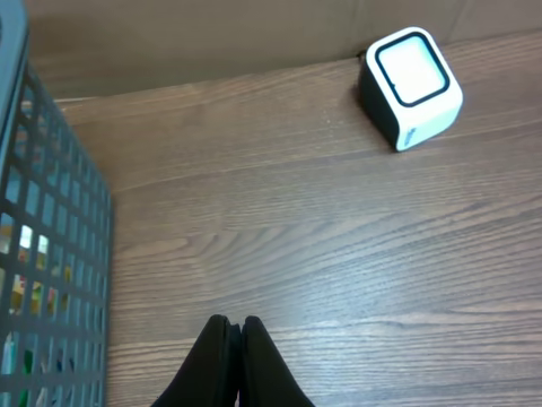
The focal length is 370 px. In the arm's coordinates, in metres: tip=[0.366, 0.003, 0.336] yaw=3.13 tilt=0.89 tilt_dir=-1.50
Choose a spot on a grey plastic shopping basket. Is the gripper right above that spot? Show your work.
Grey plastic shopping basket: pixel (6, 67)
Spot straight below the gripper: (262, 362)
Gap right in the picture: about -0.153 m
Gap up in the picture: about 0.168 m
Picture right, in the arm's axes = (cos(yaw), sin(yaw)) = (cos(3.13), sin(3.13)) = (-1.000, 0.012)
Picture up, in the arm's axes = (-sin(yaw), cos(yaw)) = (-0.012, -1.000)
Move = gap right * picture right + gap up * picture up = -0.153 * (-1.000, 0.012) + 0.168 * (-0.012, -1.000) = (0.151, -0.170) m
New position = tip + move = (0.366, 0.003) + (0.151, -0.170) = (0.517, -0.167) m
Length of the move = sqrt(0.151^2 + (-0.170)^2) = 0.227 m
Lined up (within 0.02 m)? 0.227 >= 0.02, so no
